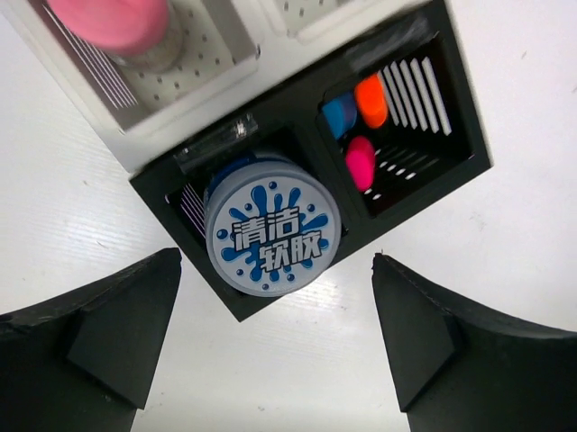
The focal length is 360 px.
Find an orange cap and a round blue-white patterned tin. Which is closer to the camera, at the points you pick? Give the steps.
Orange cap: pixel (370, 92), depth ~ 20.4 cm
Round blue-white patterned tin: pixel (271, 218), depth ~ 16.2 cm
Compare the depths: 16.2 < 20.4
Answer: round blue-white patterned tin
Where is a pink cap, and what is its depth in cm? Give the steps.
Pixel: (123, 27)
Opposite edges: (68, 28), (166, 28)
Size in pixels = 166 - 68 = 98 px
Actual size ~ 3.7 cm
Distance = focal length * actual size / size in pixels = 360 * 3.7 / 98 = 13.6 cm
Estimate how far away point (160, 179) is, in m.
0.179
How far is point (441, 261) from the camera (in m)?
0.409
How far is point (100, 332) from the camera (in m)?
0.088
